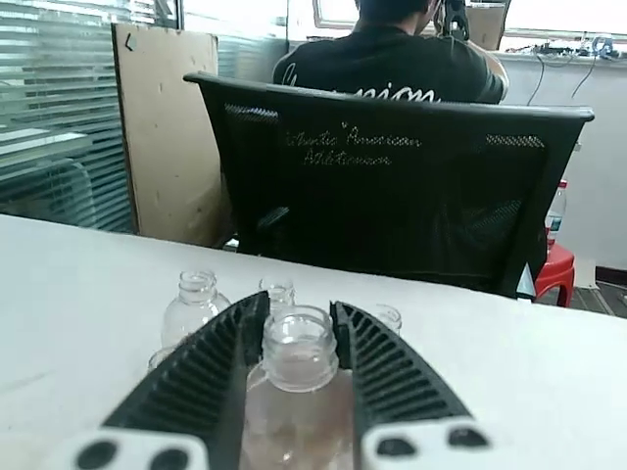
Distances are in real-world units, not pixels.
- Tell me the distance between pixel 461,447 and pixel 519,380.
- 319 mm
- is pixel 495,365 further away than 700 mm from cam
Write 1 for yes and 0 for no.
- 0
- how far is it pixel 421,268 to pixel 218,186
- 1006 mm
